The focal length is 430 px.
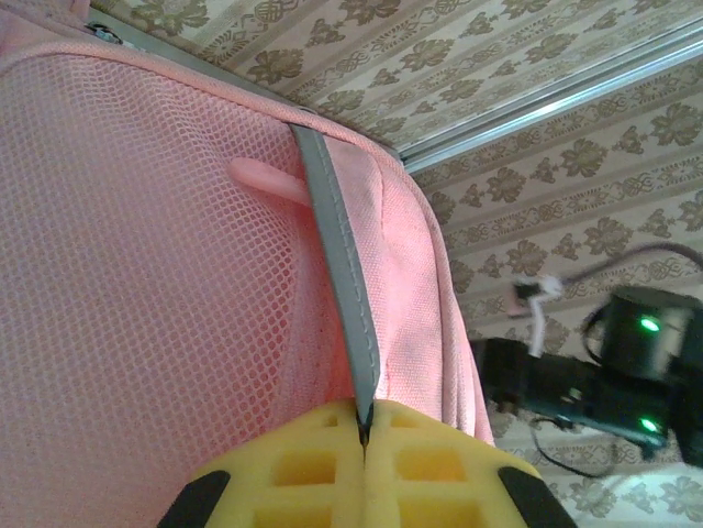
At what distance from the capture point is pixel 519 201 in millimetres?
785

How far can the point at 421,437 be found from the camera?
0.07m

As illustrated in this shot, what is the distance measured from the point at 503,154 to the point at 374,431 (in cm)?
80.9

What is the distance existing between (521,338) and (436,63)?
499 millimetres

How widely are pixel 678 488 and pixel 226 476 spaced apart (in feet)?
2.83

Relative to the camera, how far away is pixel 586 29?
580 mm

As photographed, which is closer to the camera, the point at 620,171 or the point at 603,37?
the point at 603,37

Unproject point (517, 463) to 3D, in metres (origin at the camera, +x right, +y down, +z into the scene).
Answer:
(0.025, 0.030, 0.065)

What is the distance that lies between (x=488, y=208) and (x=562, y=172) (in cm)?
14.2

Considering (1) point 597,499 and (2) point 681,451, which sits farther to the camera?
(1) point 597,499

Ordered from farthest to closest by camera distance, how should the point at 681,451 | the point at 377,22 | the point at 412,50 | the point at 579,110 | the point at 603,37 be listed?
1. the point at 579,110
2. the point at 603,37
3. the point at 412,50
4. the point at 377,22
5. the point at 681,451

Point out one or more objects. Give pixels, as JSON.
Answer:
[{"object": "grey strap", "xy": [335, 254]}]

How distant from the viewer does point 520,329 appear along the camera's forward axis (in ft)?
2.58

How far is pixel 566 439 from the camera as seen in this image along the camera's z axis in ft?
2.45

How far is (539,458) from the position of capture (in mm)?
769

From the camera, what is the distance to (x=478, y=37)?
1.779 ft

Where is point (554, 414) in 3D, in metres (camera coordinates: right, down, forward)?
(0.172, 0.129, 0.368)

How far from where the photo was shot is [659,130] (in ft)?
2.20
